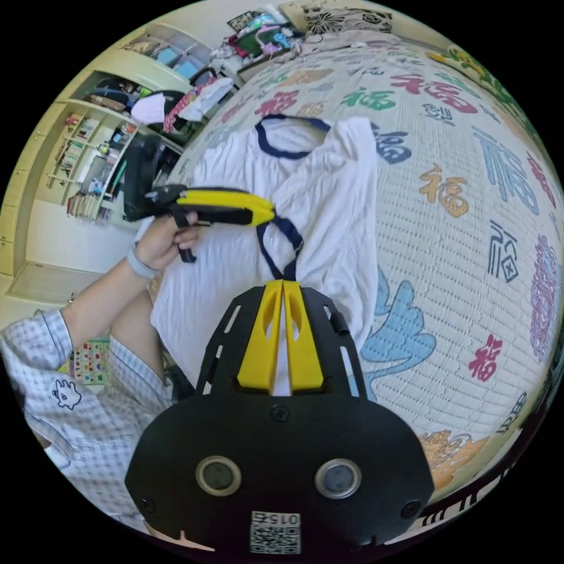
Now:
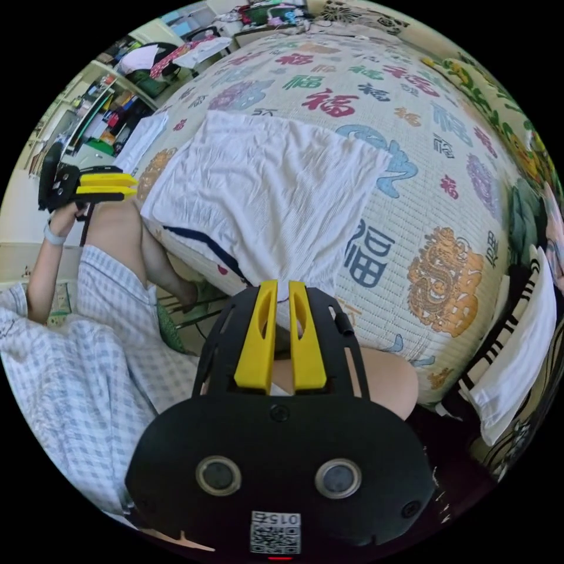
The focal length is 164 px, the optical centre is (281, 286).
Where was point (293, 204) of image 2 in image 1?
hidden
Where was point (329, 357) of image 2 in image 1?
on the gripper
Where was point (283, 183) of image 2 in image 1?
hidden
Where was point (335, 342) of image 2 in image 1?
on the gripper
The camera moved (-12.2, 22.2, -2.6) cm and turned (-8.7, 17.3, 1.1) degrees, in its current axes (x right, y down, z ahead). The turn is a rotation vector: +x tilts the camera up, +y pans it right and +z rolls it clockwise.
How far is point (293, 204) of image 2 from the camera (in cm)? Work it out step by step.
Match in image 1: hidden, so can't triangulate
Depth ≈ 21.3 cm
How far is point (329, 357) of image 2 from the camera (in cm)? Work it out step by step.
Match in image 1: it moves with the camera, so can't triangulate
Depth ≈ 6.7 cm
